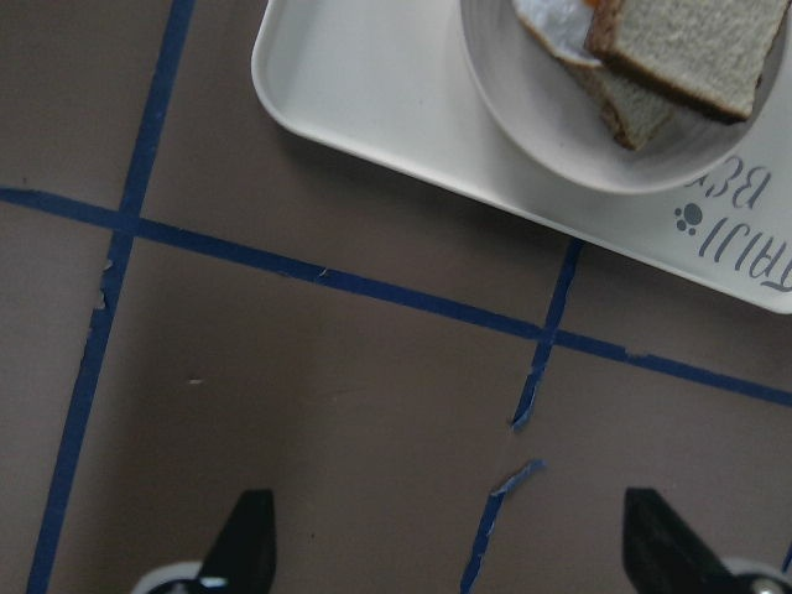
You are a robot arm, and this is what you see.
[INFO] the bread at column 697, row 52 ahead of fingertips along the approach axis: 4.8 inches
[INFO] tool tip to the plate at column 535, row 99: 9.9 inches
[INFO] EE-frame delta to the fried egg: Right: 2.9 inches, up: 7.5 inches, forward: 7.0 inches
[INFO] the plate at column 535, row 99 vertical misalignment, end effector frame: Up: 6.0 inches
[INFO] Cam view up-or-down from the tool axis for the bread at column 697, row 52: Up
